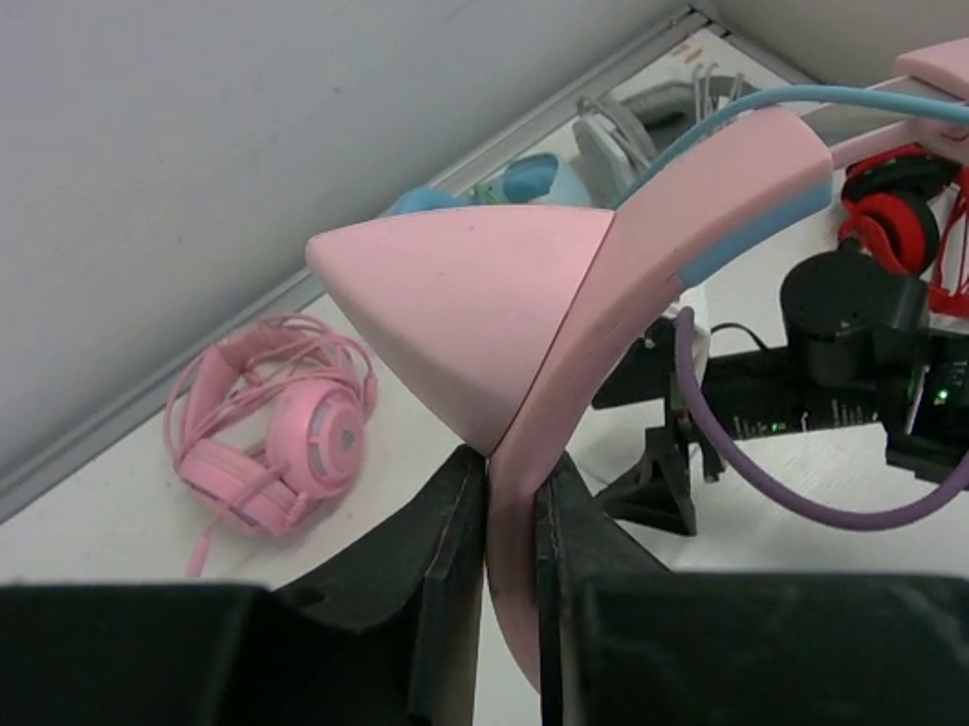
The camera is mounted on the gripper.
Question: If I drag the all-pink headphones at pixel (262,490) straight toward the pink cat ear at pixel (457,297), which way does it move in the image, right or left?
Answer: right

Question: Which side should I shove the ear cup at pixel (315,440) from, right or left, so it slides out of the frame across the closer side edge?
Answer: right

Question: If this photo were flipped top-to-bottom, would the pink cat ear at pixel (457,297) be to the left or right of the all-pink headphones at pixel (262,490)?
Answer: right

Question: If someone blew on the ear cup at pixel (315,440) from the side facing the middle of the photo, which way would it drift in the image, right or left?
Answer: left

